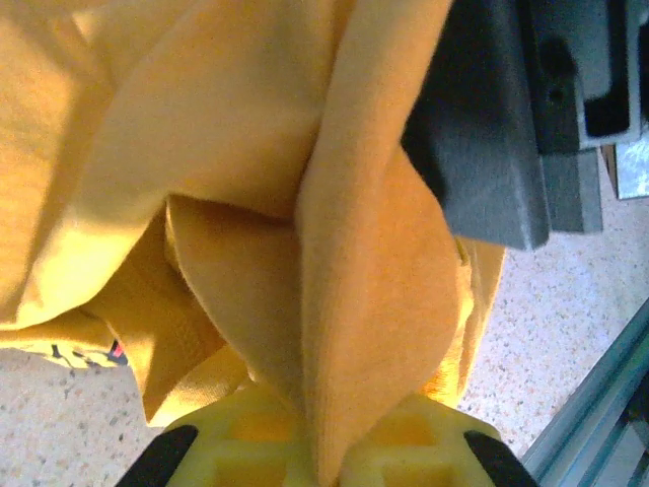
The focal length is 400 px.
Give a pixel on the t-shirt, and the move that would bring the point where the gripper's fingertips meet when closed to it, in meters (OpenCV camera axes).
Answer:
(354, 305), offset (0.003, -0.025, -0.033)

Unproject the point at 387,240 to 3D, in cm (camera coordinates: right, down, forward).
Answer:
(1.1, 0.0, 6.6)

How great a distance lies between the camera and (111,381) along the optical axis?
160mm

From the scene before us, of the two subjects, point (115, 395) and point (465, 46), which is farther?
point (115, 395)

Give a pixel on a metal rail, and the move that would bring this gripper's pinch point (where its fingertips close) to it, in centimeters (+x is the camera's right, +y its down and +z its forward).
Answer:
(598, 406), offset (20.0, 8.6, 19.4)

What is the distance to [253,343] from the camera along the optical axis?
69 mm

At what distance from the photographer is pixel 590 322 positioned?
1.045 feet

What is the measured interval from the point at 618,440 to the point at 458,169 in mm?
312

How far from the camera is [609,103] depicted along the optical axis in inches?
2.89

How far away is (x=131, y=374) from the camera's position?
6.46 inches

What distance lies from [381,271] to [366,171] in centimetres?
1.6

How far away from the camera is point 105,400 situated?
157 mm

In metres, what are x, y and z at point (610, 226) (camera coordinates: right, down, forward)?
(0.286, -0.016, 0.390)

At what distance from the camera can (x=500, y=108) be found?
0.074 m

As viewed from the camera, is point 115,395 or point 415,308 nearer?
point 415,308

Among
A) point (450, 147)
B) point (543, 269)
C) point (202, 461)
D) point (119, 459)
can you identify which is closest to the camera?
point (202, 461)

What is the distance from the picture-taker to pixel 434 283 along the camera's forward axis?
0.225 feet

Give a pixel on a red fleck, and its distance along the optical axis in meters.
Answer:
[118, 350], 0.136 meters

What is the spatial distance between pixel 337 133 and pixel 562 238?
1.144 ft

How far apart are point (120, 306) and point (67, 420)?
2.21 inches
